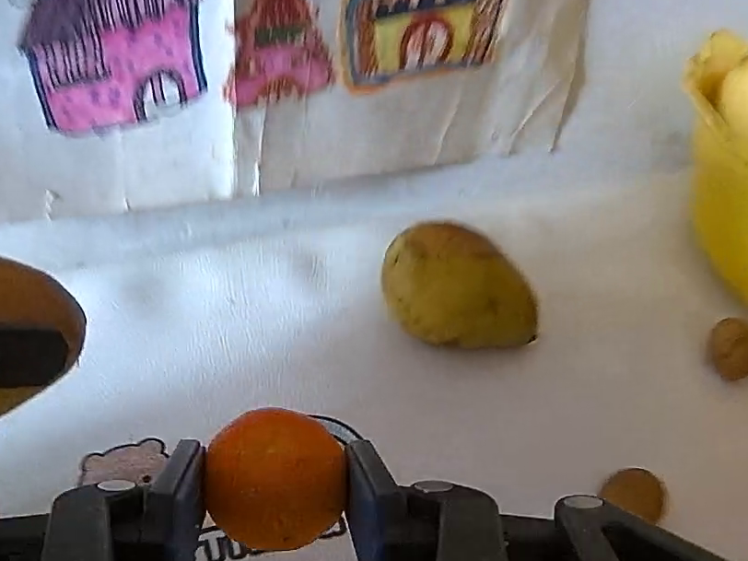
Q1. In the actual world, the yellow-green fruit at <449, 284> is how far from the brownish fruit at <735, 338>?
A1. Looks like 14.7 centimetres.

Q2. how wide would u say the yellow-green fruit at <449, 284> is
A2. Approximately 6.4 centimetres.

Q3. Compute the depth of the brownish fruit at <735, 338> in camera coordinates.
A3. The brownish fruit at <735, 338> sits about 27.0 centimetres away.

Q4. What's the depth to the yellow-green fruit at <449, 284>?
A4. Maybe 27.2 centimetres.

